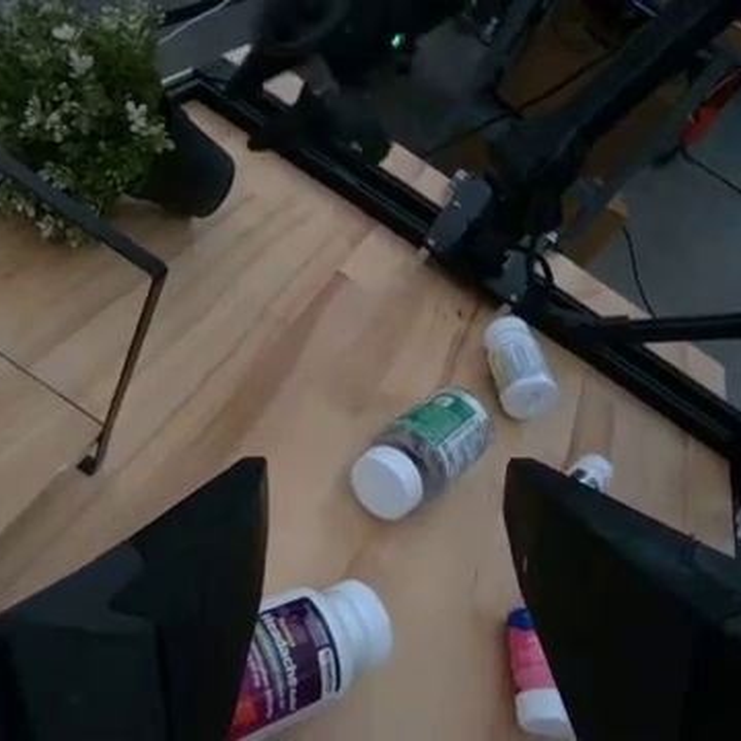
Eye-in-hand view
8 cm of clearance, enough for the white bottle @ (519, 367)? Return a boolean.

True

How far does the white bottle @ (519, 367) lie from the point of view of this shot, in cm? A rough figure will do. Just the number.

61

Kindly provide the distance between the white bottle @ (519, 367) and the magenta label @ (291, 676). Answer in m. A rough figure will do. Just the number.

0.37

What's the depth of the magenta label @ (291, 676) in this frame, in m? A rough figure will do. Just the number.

0.33

